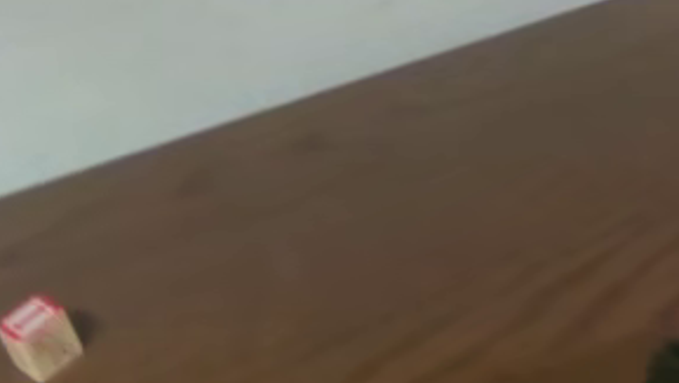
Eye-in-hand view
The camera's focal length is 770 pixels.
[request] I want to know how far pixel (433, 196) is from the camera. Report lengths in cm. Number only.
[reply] 47.8
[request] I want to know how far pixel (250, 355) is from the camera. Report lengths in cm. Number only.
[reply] 39.1
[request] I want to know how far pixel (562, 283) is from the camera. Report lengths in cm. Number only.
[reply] 39.0
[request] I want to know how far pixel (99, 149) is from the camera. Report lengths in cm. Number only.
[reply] 63.2
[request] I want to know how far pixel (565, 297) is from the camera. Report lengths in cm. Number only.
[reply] 38.3
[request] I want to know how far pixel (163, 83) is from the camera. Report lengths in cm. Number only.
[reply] 62.1
